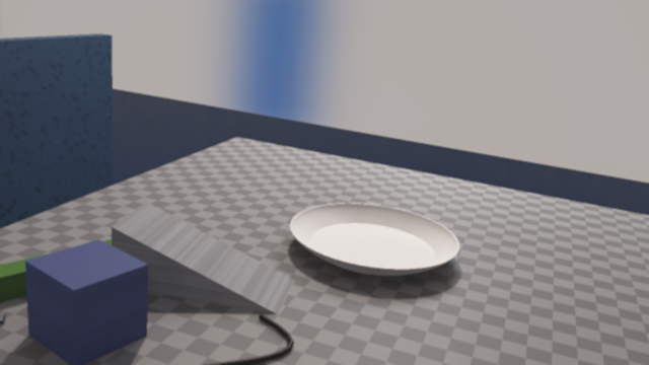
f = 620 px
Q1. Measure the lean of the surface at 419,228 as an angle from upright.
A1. 55°.

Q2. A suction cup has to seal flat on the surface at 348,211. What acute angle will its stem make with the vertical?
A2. 40°.

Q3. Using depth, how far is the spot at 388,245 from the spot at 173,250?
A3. 20cm.

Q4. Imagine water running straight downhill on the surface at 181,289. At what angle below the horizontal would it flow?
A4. 90°.

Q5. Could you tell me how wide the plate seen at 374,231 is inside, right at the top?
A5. 15cm.

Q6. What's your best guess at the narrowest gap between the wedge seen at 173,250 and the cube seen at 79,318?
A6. 3cm.

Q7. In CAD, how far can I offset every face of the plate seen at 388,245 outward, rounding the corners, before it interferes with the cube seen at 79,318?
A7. 15cm.

